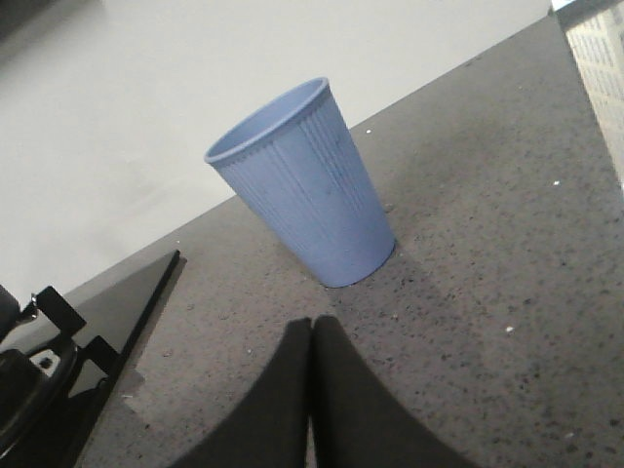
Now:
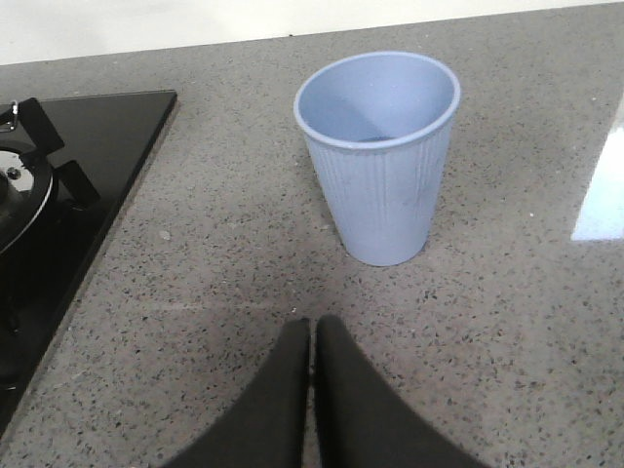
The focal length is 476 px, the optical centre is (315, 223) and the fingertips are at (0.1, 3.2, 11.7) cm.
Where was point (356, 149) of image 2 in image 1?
[246, 148]
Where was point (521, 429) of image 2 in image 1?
[525, 346]
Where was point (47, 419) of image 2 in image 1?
out of view
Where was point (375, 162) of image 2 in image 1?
[270, 154]
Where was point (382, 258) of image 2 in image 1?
[352, 271]
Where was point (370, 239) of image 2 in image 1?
[324, 249]
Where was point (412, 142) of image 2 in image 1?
[290, 122]
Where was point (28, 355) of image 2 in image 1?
out of view
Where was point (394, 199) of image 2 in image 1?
[313, 189]
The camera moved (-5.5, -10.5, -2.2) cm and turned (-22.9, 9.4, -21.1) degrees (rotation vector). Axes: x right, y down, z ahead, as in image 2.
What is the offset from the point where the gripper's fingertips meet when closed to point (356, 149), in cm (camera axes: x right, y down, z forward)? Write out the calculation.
In image 1: (246, 148)
Lens distortion: small
Without the rotation = (246, 148) rotated by (22.9, -9.4, 21.1) degrees = (224, -118)
Shift in y = -118 - 149 = -267 px
Pixels from centre = -118 - 223 = -341 px
Depth = (focal length * move down - pixels from centre * move ahead) / shift = (476 * (-10.5) - (-341) * (-2.2)) / (-267) = (-4998 - 750.2) / (-267) = -5748.2 / (-267) = 21.5 cm
Right of the camera = (x - centre x) * depth / focal length = (356 - 315) * 21.5 / 476 = 1.9 cm
Down from the camera = (y - centre y) * depth / focal length = (149 - 223) * 21.5 / 476 = -3.3 cm
From the fingertips = (right, down, depth) - fingertips = (1.9, -3.3, 21.5) - (0.1, 3.2, 11.7) = (1.8, -6.5, 9.8) cm
Between the fingers? no
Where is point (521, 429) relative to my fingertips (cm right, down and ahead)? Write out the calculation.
In image 1: (525, 346)
Lens distortion: small
Without the rotation = (525, 346) rotated by (22.9, -9.4, 21.1) degrees = (412, 203)
Shift in y = 203 - 429 = -226 px
Pixels from centre = 203 - 223 = -20 px
Depth = (focal length * move down - pixels from centre * move ahead) / shift = (476 * (-10.5) - (-20) * (-2.2)) / (-226) = (-4998 - 44) / (-226) = -5042 / (-226) = 22.3 cm
Right of the camera ~ 9.5 cm
Down from the camera ~ 9.5 cm
From the fingertips = (right, down, depth) - fingertips = (9.5, 9.5, 22.3) - (0.1, 3.2, 11.7) = (9.4, 6.3, 10.6) cm
Between the fingers? no
